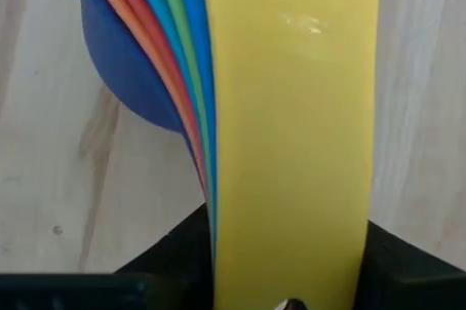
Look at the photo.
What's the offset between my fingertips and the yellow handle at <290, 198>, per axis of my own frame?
right by 0.1 cm / up by 2.6 cm / back by 4.3 cm
